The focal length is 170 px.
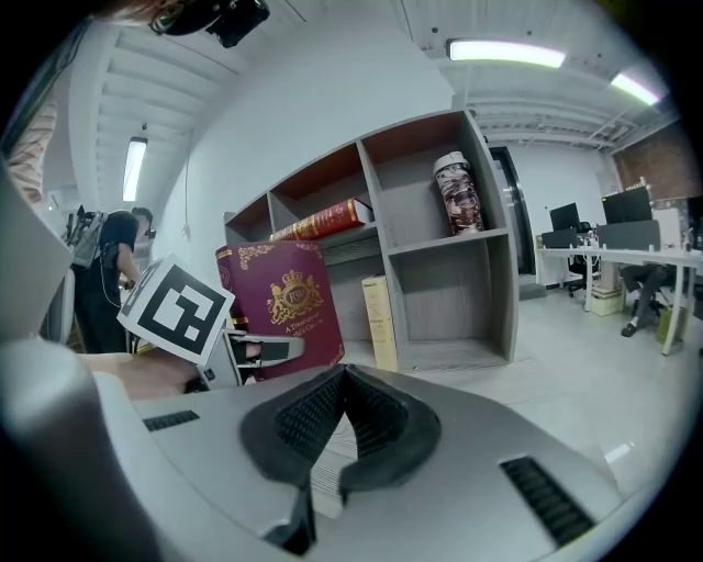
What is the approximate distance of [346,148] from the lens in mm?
328

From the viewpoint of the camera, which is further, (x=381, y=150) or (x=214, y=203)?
(x=214, y=203)

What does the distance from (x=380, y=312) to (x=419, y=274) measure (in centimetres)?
18.4

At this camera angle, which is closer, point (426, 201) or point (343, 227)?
point (343, 227)

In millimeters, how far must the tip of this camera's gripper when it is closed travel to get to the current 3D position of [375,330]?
252

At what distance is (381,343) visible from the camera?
34.3 centimetres

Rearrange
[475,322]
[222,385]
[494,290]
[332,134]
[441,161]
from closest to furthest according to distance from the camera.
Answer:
[222,385] < [441,161] < [494,290] < [475,322] < [332,134]

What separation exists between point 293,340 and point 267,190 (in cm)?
47.0

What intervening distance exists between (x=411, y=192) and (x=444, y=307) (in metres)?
0.329

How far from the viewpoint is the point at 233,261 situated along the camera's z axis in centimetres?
16.3

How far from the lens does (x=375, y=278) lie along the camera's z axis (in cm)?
34.1

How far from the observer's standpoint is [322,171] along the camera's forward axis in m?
0.408

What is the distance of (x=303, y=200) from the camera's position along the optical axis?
53.1cm

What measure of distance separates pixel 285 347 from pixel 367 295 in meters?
0.201

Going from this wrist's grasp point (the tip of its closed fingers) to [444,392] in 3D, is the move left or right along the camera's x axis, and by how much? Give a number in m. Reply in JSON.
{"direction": "right", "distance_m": 0.053}

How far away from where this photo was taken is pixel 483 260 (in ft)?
1.171

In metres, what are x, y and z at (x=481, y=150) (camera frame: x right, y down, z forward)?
(0.262, -0.262, 0.224)

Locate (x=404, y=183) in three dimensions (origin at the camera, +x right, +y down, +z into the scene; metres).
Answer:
(0.151, -0.272, 0.404)

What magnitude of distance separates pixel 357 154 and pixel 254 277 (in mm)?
384

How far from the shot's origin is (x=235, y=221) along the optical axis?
563mm

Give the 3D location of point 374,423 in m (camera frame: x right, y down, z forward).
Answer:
(0.013, 0.074, 0.071)

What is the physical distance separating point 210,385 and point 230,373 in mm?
19

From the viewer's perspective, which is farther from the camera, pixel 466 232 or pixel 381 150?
pixel 381 150

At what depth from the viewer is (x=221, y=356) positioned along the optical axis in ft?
0.343

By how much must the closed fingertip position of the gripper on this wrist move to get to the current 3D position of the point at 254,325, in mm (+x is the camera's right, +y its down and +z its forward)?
(-102, -4, 65)

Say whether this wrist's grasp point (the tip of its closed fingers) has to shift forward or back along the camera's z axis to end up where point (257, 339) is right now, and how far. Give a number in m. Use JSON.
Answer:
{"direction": "forward", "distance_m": 0.042}

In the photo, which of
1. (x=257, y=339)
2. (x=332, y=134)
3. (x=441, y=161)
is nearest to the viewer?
(x=257, y=339)
